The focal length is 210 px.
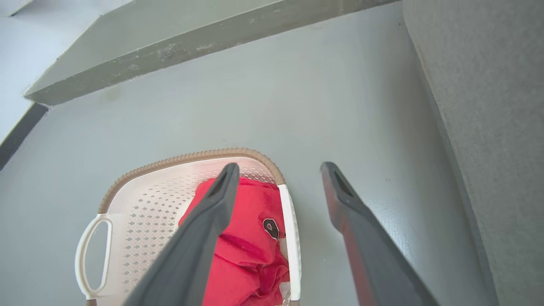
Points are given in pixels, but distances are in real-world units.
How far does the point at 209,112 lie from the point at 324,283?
389 millimetres

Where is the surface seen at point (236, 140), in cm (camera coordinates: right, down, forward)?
(-7.0, -2.5, 42.2)

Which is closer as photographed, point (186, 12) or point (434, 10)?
point (434, 10)

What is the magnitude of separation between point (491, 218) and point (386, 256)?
0.192m

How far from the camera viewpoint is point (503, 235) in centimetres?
15.8

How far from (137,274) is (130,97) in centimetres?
47.2

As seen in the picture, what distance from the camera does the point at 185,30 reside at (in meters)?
0.475

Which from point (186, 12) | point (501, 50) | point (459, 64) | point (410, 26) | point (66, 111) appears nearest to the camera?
point (501, 50)

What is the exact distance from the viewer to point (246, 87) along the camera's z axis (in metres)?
0.459

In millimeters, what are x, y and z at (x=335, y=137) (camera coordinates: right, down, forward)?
(110, -26, 361)

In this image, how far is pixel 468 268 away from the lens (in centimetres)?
24.9

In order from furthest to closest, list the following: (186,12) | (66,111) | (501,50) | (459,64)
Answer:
(66,111), (186,12), (459,64), (501,50)

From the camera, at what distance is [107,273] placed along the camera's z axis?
0.874 ft

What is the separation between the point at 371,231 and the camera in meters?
0.069

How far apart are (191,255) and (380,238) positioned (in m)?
0.059

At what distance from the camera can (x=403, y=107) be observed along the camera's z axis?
34.2cm

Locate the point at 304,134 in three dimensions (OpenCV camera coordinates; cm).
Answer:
(6.0, -3.3, 38.1)

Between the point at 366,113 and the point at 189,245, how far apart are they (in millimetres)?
363

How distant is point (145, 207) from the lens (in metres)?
0.317

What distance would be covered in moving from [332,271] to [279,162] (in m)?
0.188

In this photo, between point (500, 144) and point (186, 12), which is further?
point (186, 12)

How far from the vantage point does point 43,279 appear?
1.507 ft

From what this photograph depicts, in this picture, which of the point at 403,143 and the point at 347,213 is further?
the point at 403,143
